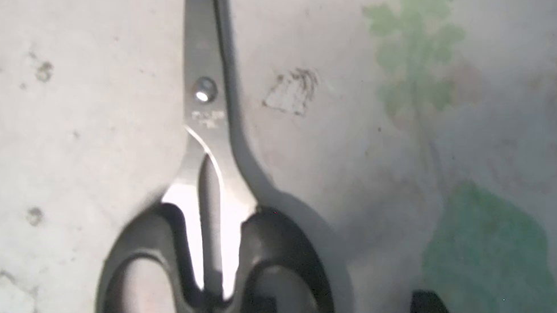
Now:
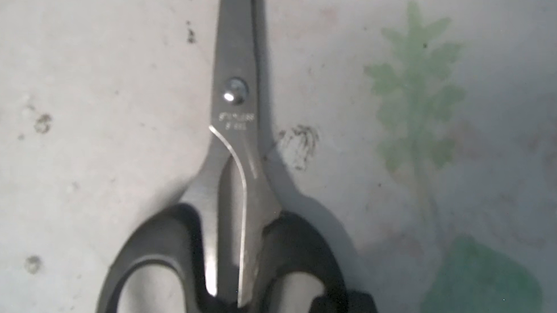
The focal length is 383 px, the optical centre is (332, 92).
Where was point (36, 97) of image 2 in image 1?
[37, 45]
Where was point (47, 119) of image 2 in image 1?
[48, 67]
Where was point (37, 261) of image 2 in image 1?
[38, 212]
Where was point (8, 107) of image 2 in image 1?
[10, 56]
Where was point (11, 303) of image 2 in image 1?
[12, 256]
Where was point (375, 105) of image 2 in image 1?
[373, 47]
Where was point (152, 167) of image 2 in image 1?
[151, 115]
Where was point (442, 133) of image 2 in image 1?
[441, 74]
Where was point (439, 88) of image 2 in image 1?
[438, 28]
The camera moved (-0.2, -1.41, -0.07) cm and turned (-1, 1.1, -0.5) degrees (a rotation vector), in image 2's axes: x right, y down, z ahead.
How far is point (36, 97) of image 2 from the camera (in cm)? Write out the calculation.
In image 1: (37, 45)
Lens distortion: small
With the camera's turn undone = (37, 45) rotated by (1, -1.1, 0.5) degrees = (25, 35)
Shift in y = 35 - 97 = -62 px
Pixels from centre = 35 - 92 = -57 px
Depth = (focal length * move down - pixels from centre * move ahead) / shift = (383 * (-1.41) - (-57) * (-0.07)) / (-62) = (-540.03 - 3.99) / (-62) = -544.02 / (-62) = 8.8 cm
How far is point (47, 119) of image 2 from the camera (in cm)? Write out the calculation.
In image 1: (48, 67)
Lens distortion: small
With the camera's turn undone = (48, 67) rotated by (1, -1.1, 0.5) degrees = (36, 57)
Shift in y = 57 - 119 = -62 px
Pixels from centre = 57 - 92 = -35 px
Depth = (focal length * move down - pixels from centre * move ahead) / shift = (383 * (-1.41) - (-35) * (-0.07)) / (-62) = (-540.03 - 2.45) / (-62) = -542.48 / (-62) = 8.7 cm
